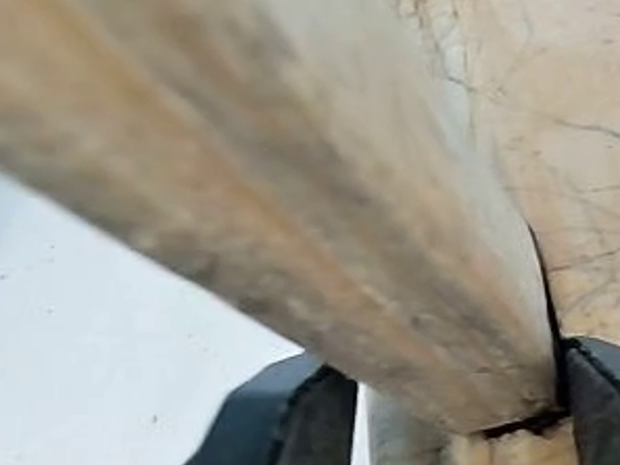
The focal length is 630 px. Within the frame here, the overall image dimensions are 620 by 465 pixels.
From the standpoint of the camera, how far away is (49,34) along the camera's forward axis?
0.05m

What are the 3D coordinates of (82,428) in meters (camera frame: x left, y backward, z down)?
(0.055, -0.167, 0.049)

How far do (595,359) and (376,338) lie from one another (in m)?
0.03

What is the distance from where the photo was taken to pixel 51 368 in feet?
0.62

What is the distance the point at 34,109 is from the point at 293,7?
2.1cm

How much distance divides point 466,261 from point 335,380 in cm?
2.5

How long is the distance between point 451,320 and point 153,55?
1.57 inches

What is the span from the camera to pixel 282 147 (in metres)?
0.06

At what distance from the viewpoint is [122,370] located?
0.571ft

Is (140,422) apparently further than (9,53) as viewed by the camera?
Yes

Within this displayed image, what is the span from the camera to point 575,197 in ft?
0.41

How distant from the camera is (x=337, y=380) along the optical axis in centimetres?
8.1

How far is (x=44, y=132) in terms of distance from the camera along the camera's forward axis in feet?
0.17

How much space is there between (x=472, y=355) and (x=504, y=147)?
0.08 meters

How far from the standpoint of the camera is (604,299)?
104 millimetres

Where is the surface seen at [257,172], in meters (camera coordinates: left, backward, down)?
(0.004, -0.057, -0.005)

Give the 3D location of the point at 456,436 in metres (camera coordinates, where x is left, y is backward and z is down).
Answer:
(-0.023, -0.098, 0.033)

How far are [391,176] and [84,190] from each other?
25 mm

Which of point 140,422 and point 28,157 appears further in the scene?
point 140,422

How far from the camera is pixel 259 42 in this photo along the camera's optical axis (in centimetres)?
5.3
